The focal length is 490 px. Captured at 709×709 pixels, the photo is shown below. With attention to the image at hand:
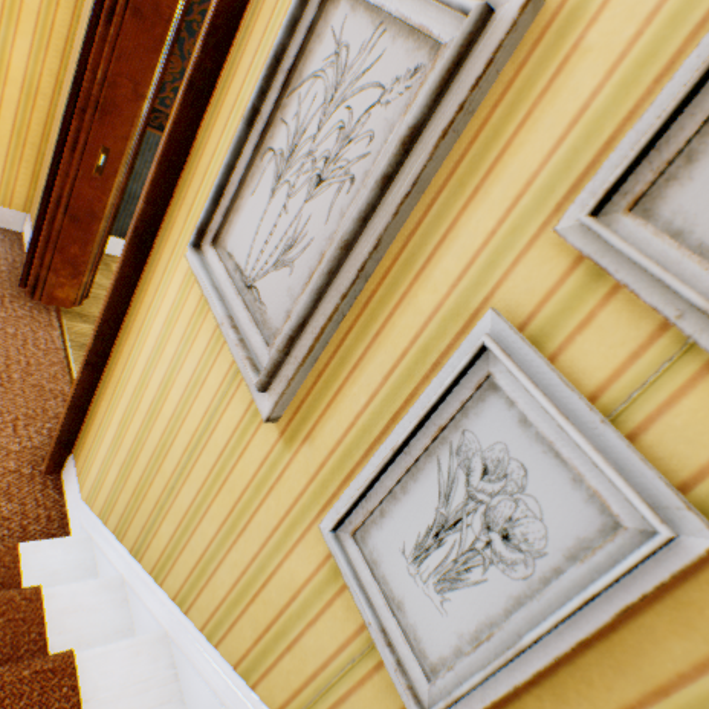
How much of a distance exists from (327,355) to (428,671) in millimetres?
659

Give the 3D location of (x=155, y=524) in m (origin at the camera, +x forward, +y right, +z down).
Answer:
(1.72, -0.68, 0.59)

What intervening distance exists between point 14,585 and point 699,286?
2.30m

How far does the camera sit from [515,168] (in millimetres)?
818

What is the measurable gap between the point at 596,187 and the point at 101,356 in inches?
83.6

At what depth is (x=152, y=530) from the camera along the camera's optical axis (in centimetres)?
173

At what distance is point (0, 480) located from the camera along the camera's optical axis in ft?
7.90

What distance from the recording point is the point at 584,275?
704 millimetres

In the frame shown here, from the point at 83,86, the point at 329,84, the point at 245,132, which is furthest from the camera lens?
the point at 83,86

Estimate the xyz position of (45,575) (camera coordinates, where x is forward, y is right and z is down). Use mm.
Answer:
(1948, -1184, 859)

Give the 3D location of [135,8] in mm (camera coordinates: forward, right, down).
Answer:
(2715, -1099, -1751)

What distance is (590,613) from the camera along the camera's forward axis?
610 mm

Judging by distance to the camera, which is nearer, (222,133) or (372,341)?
(372,341)

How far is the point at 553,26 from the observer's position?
2.63 feet

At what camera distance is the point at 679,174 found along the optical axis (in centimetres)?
62

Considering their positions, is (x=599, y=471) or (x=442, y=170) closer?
(x=599, y=471)

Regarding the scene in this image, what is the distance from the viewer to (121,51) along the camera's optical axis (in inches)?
110

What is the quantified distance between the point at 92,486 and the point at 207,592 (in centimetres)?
112

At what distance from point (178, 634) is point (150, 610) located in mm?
217

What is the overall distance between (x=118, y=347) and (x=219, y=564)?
1.20m

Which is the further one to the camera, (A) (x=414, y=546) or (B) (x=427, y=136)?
(B) (x=427, y=136)

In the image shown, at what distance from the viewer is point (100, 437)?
2.24 meters

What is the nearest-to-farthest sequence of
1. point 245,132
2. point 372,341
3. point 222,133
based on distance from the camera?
point 372,341 → point 245,132 → point 222,133
